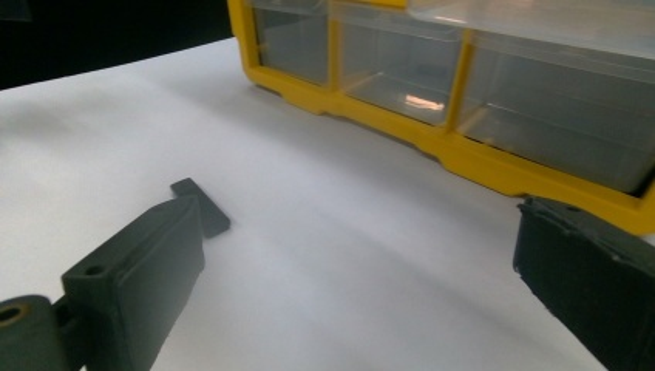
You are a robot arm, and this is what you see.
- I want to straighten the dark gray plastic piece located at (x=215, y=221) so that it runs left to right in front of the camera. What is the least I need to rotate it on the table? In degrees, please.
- 50 deg
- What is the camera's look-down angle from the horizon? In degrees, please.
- 38 deg
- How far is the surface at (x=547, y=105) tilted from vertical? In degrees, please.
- 0 deg
